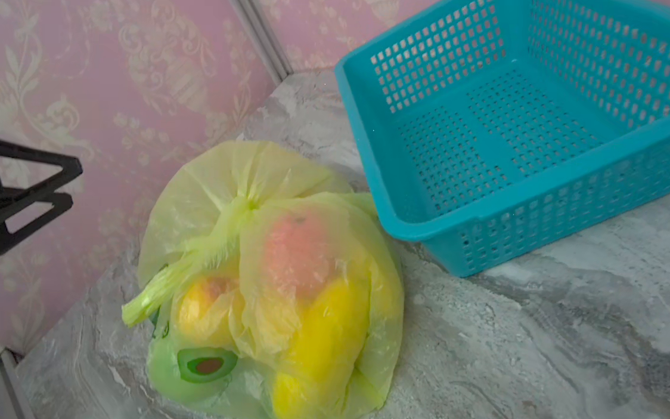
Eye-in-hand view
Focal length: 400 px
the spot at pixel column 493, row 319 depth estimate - 12.8 inches
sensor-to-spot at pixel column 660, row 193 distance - 12.6 inches
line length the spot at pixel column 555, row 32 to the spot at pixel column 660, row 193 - 8.6 inches
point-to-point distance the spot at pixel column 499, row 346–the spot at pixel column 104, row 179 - 27.4 inches
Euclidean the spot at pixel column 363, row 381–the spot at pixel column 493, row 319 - 4.5 inches
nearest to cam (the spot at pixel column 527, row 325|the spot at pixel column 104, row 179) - the spot at pixel column 527, row 325
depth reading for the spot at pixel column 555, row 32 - 17.9 inches
